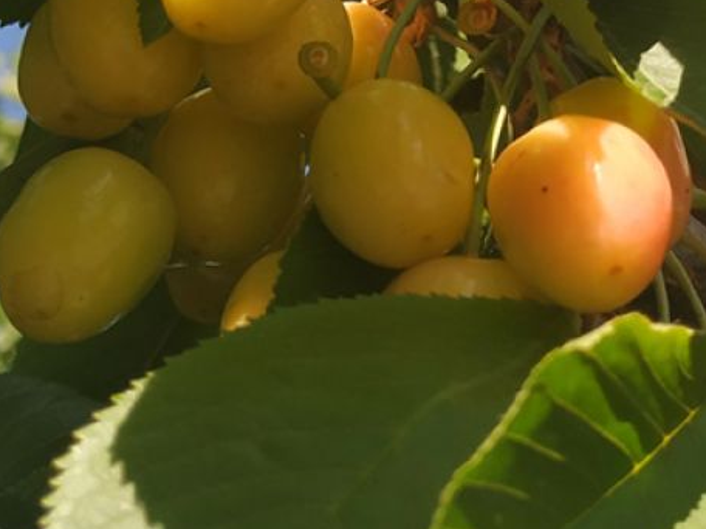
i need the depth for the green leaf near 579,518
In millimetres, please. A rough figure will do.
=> Roughly 209 mm from the viewpoint.
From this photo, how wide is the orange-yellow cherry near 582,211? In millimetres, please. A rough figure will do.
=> Close to 20 mm.
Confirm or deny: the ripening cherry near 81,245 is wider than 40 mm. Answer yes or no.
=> no
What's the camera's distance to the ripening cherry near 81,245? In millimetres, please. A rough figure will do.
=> I'd estimate 257 mm.
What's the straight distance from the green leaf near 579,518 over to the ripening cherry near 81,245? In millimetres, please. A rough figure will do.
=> Close to 74 mm.
